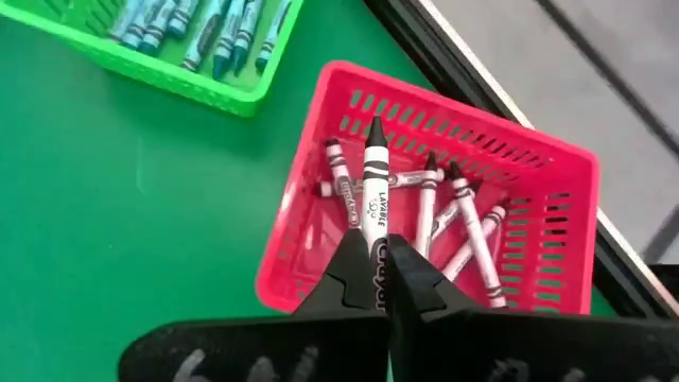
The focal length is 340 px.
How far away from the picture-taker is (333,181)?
20.4cm

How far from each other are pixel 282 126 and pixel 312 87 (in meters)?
0.035

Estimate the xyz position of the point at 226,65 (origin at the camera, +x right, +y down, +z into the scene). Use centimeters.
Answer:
(-6.9, -7.8, 21.0)

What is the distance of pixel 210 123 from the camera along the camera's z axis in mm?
199

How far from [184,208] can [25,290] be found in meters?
0.079

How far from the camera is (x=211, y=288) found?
0.181m

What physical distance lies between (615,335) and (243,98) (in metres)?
0.155

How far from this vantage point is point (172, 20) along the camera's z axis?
0.205 m

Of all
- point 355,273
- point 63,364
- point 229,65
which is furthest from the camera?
point 229,65

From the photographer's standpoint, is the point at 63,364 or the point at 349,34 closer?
the point at 63,364

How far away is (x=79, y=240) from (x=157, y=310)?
5.3 cm

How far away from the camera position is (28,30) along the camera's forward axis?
0.628 ft

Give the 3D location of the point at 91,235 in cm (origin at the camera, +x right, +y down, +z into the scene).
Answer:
(-12.6, 2.2, 17.3)

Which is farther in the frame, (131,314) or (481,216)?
(481,216)

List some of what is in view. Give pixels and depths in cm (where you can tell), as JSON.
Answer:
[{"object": "pink tray", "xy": [532, 181]}, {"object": "grey crayon", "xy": [373, 181], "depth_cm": 10.6}]

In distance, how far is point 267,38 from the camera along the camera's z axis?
20.8 centimetres

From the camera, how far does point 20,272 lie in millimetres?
163

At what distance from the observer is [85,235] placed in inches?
6.80
